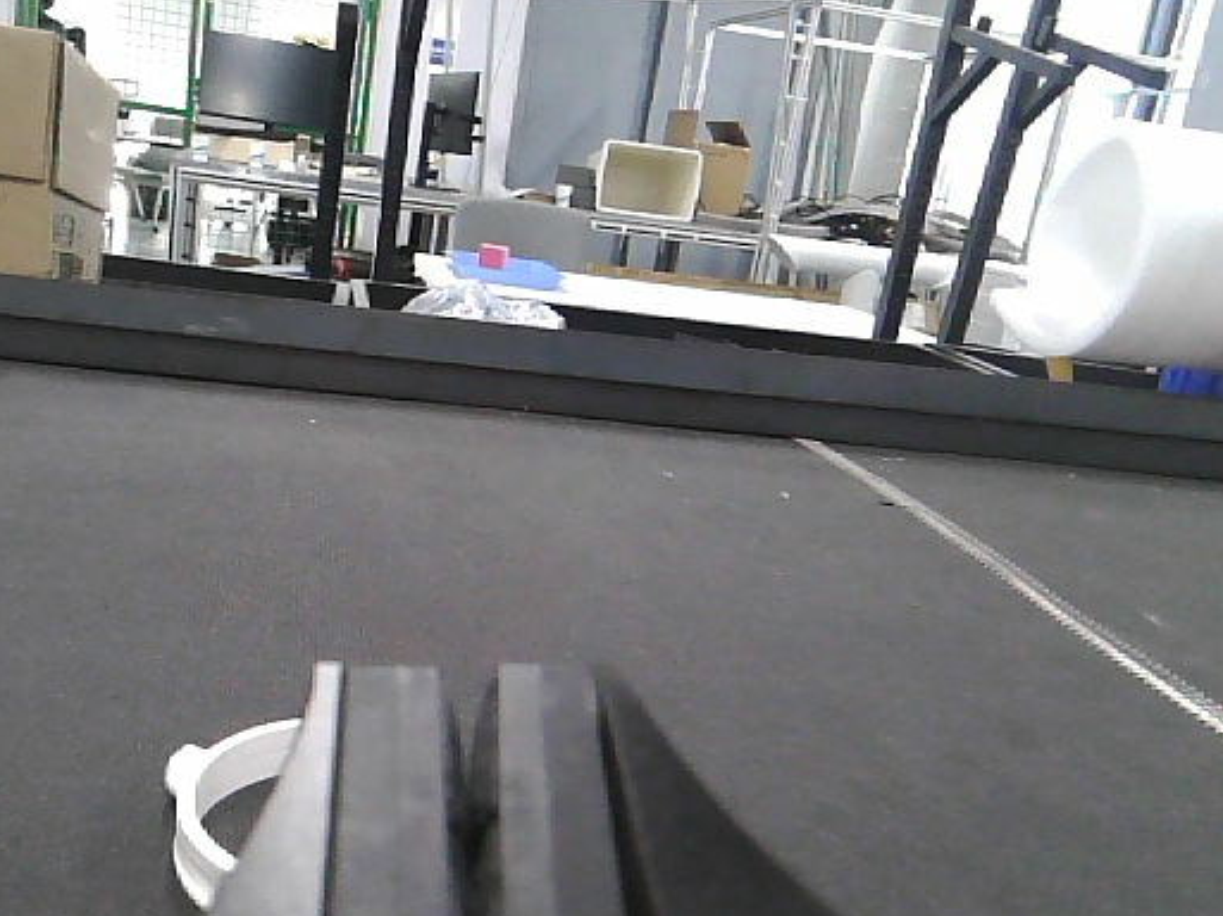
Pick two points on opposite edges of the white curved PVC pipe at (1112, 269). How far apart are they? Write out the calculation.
Actual size ≈ 32.0 cm
Opposite edges: (1109, 360), (1118, 121)
Size in the image = √((1118 − 1109)² + (360 − 121)²) = 239 px
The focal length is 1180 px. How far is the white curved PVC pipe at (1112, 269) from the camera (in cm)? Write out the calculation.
Depth = focal length × actual size / size in the image = 1180 × 32.0 / 239 = 158.0 cm
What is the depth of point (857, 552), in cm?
82.8
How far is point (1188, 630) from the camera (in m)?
0.75
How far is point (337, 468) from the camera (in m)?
0.86
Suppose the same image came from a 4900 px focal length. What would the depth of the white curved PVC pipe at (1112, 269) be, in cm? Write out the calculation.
Depth = focal length × actual size / size in the image = 4900 × 32.0 / 239 = 656.1 cm
